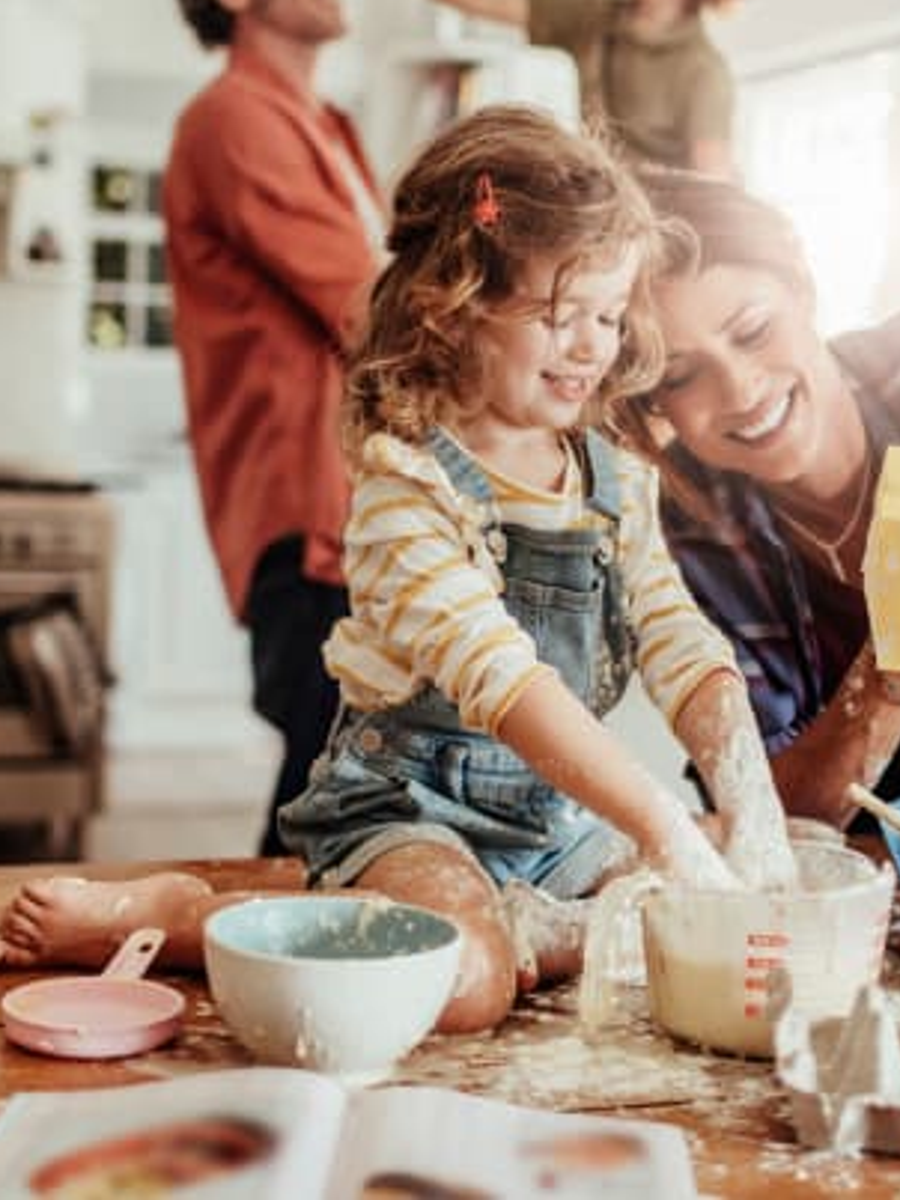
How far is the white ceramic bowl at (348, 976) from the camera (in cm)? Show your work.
Endpoints: (205, 974), (459, 974)
Physical span ≈ 11.2 cm
Span in pixels = 459 − 205 = 254 px
Focal length ≈ 1910 px
Depth = focal length × physical span / span in pixels = 1910 × 11.2 / 254 = 84.2 cm
